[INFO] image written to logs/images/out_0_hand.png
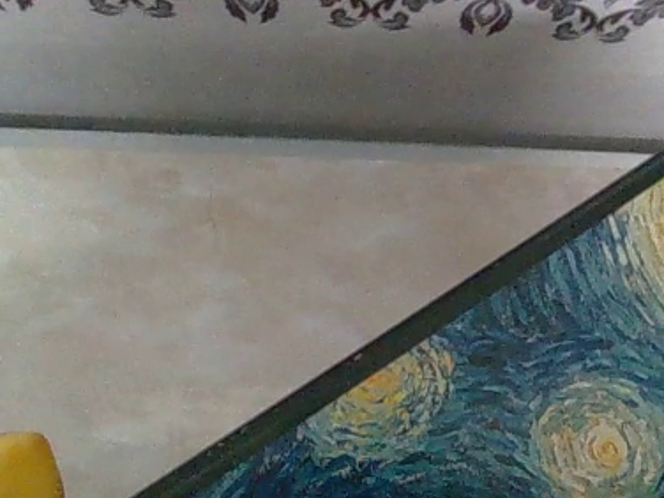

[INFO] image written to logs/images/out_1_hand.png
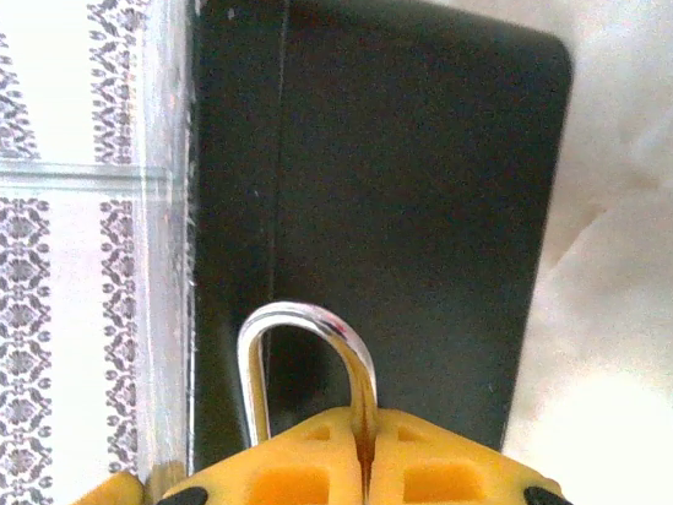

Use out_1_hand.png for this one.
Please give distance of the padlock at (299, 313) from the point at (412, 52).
5.4 cm
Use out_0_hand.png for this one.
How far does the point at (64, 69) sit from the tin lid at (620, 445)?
17.4 cm
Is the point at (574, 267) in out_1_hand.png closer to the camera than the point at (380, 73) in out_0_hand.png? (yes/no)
yes
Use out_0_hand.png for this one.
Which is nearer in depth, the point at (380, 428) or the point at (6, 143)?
the point at (380, 428)
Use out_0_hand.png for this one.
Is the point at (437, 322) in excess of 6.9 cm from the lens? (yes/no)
yes
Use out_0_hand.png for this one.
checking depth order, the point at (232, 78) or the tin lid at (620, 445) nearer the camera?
the tin lid at (620, 445)
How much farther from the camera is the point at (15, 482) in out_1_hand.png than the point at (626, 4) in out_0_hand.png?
43.0 cm
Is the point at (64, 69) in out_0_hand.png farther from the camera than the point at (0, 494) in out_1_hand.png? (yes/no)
no
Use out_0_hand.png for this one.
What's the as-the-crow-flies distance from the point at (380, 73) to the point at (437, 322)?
11.2 cm
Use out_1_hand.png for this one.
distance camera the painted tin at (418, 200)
10.1 cm
